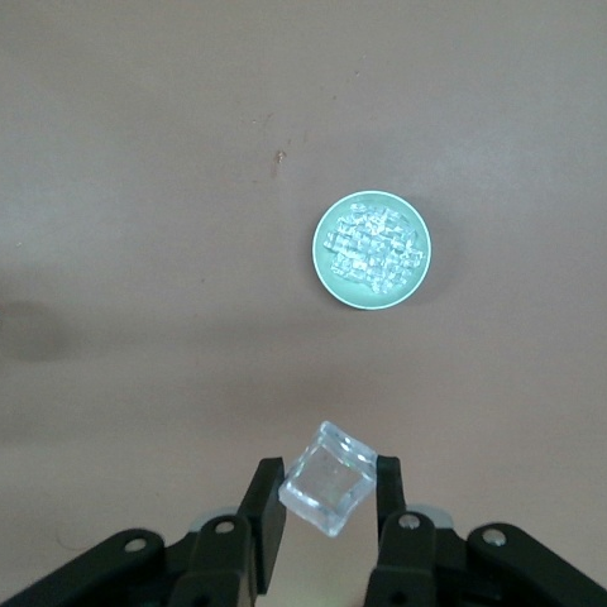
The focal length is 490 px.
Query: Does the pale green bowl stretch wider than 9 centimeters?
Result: Yes.
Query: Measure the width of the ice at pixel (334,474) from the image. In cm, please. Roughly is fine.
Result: 3 centimeters.
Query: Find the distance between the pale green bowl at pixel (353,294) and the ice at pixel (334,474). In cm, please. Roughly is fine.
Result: 42 centimeters.
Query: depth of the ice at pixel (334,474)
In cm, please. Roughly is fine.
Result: 17 centimeters.
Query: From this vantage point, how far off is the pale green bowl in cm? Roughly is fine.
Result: 59 centimeters.
